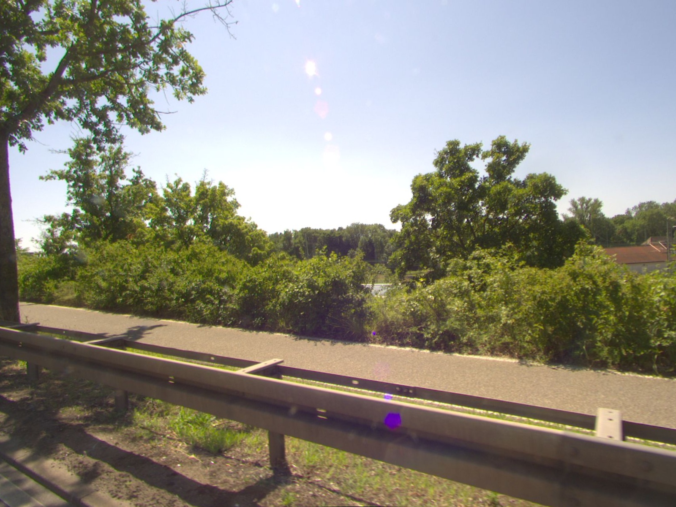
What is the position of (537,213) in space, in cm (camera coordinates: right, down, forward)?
(519, -100, 1059)

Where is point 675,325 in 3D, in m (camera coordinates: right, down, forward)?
(3.92, 0.80, 4.65)

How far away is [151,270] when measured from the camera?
11013 mm

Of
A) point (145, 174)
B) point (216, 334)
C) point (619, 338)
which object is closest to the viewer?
point (619, 338)

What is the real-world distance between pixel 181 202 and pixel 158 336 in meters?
7.32

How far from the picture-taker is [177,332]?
795 cm

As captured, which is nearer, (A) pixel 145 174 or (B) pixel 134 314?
(B) pixel 134 314

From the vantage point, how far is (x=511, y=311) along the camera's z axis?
5507 millimetres

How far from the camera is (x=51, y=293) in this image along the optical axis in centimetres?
1397

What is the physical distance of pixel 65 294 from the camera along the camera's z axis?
13.4 meters

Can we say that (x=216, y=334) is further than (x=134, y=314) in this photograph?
No

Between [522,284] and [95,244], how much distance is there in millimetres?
14843

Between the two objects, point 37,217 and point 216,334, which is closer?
point 216,334

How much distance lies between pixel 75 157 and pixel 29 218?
120 inches

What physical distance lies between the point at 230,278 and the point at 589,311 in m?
7.07

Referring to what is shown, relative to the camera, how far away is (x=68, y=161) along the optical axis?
729 inches

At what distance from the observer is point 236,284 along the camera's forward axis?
970 cm

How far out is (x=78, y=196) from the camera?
54.5ft

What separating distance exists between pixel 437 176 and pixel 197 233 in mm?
7845

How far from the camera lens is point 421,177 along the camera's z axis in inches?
514

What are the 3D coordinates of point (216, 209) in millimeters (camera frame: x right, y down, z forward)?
(-4248, -1466, 14711)

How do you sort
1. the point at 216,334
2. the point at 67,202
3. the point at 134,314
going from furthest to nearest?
the point at 67,202 → the point at 134,314 → the point at 216,334

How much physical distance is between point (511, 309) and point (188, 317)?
6.86 m
